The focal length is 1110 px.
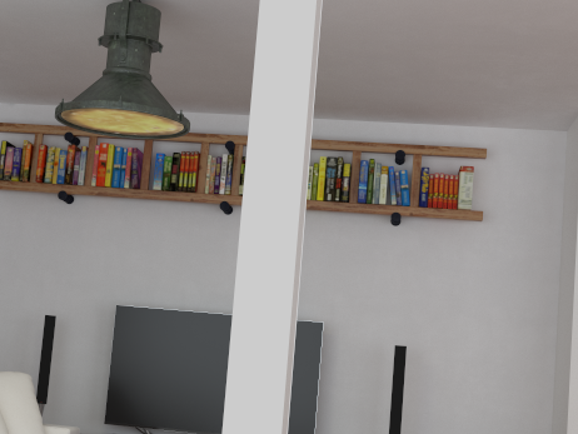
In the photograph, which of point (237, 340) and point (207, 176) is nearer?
point (237, 340)

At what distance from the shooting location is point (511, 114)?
250 inches

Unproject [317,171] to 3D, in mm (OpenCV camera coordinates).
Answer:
(162, -265, 6579)

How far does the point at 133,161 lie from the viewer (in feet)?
21.8

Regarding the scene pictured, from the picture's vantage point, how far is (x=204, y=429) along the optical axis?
20.9 ft

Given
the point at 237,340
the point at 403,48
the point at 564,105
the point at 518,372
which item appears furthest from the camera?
the point at 518,372

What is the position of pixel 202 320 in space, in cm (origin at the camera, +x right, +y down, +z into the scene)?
(-51, 61, 647)

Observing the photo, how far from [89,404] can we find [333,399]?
147 cm

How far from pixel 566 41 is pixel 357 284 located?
7.07 ft

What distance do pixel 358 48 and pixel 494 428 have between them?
2.45m

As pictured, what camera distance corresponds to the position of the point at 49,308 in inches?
266

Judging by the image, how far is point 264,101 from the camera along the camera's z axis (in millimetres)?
1683

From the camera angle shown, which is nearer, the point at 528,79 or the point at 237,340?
the point at 237,340

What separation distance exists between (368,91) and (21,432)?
2566 mm

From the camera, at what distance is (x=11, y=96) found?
6.78 metres

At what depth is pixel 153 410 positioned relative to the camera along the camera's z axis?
6.41 m

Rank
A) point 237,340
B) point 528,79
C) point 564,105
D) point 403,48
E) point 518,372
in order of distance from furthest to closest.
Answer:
1. point 518,372
2. point 564,105
3. point 528,79
4. point 403,48
5. point 237,340

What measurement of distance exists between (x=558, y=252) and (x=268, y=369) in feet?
17.0

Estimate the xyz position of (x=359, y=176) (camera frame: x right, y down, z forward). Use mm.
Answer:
(405, -232, 6506)

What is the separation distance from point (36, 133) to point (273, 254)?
17.6 feet

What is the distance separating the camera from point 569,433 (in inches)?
231

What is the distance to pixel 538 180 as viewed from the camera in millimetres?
6614
